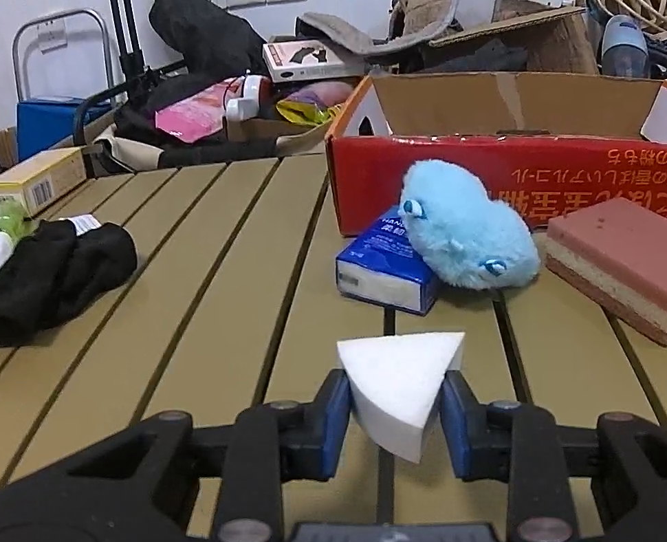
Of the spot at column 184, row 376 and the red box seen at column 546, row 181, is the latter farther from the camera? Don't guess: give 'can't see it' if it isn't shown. Yes
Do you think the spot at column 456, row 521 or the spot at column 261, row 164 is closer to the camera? The spot at column 456, row 521
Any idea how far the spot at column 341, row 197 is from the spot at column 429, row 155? 66 mm
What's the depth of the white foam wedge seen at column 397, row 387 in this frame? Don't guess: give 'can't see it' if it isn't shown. 143 mm
